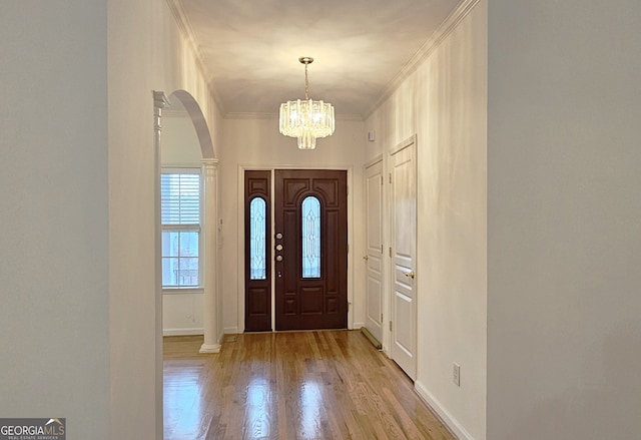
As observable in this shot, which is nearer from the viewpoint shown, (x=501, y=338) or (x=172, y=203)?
(x=501, y=338)

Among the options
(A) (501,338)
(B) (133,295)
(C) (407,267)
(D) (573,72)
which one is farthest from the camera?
(C) (407,267)

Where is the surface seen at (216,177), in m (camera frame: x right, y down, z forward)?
(-1.23, -0.50, 4.81)

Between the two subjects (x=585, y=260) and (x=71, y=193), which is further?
(x=71, y=193)

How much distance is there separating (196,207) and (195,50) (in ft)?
8.33

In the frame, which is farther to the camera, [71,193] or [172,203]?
[172,203]

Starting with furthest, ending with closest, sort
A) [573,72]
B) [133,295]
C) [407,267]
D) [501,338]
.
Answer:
1. [407,267]
2. [133,295]
3. [501,338]
4. [573,72]

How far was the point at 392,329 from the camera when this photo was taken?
14.2 feet

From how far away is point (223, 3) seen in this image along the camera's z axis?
2545mm

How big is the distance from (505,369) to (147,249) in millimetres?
1600

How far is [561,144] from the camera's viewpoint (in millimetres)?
1000

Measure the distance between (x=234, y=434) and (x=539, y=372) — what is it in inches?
89.9

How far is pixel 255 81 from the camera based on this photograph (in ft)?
13.4

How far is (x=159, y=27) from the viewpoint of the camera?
2205mm

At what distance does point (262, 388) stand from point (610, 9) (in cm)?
350

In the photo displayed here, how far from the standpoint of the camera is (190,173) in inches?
209

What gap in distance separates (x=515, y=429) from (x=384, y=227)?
3463 mm

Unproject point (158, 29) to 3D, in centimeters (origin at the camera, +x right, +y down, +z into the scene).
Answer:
(-87, -102, 218)

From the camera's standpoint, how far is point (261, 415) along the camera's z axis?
9.96 feet

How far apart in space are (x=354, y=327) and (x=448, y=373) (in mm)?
2722

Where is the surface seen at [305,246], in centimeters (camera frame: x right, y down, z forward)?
(-20, 35, 552)

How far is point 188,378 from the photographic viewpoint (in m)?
3.80

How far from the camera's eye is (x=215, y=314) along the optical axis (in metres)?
4.68
